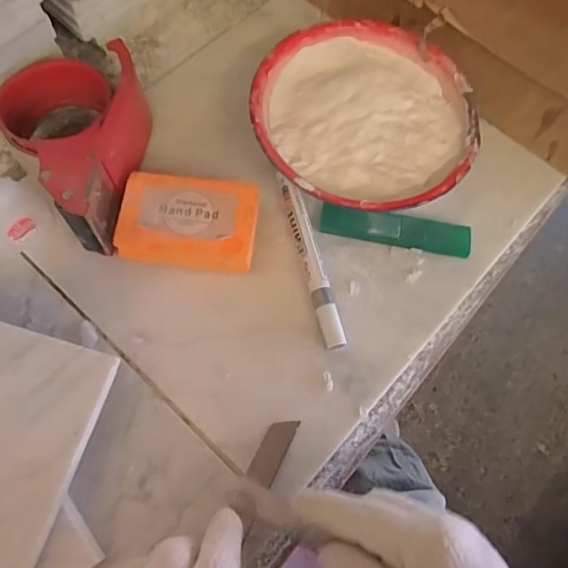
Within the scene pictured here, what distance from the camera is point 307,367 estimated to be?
0.348 m

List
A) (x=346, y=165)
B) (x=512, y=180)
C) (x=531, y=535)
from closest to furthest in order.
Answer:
(x=346, y=165) < (x=512, y=180) < (x=531, y=535)

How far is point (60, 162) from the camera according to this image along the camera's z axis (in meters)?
0.321

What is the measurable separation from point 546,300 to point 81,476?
1237mm

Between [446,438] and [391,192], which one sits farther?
[446,438]

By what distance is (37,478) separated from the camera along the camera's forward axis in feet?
0.933

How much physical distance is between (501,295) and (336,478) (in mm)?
1079

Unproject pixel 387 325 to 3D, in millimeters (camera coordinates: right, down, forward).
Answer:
(75, 30, 366)

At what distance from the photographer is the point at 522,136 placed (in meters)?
0.427

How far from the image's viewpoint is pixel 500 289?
50.55 inches

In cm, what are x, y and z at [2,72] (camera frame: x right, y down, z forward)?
(-20.1, -15.1, 35.9)

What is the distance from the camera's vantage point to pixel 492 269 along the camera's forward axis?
40.0 centimetres

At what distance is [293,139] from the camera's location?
37.8 cm

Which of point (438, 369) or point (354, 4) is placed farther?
point (438, 369)

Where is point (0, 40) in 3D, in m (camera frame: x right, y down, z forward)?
(-0.188, -0.162, 0.333)

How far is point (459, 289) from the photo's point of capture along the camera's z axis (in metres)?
0.383

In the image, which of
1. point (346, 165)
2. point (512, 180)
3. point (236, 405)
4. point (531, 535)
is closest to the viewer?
point (236, 405)

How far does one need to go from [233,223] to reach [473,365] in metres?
0.995

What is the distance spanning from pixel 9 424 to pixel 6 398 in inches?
0.63

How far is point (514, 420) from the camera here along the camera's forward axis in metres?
1.128

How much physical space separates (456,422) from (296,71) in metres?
0.950

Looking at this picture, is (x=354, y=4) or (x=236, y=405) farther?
(x=354, y=4)

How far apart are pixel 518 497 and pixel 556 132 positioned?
0.912 m
